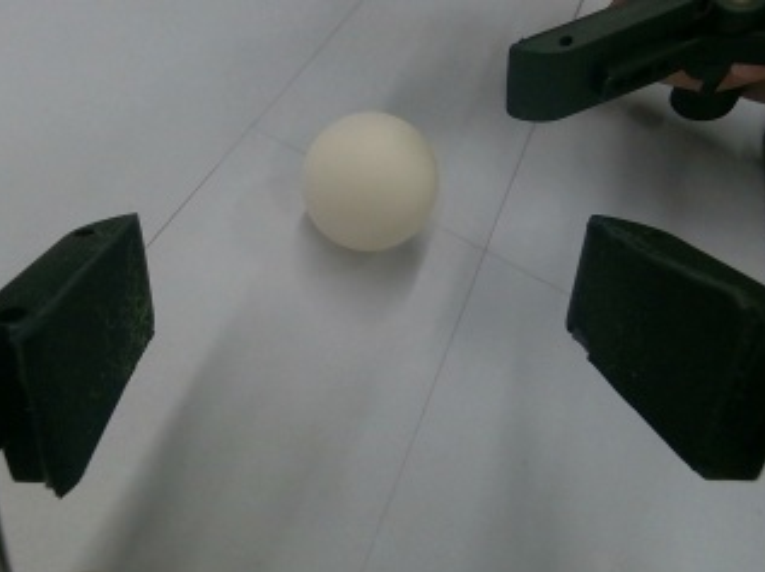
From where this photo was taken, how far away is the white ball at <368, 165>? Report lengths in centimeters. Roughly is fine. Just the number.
14
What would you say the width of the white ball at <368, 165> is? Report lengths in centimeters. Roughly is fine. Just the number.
4
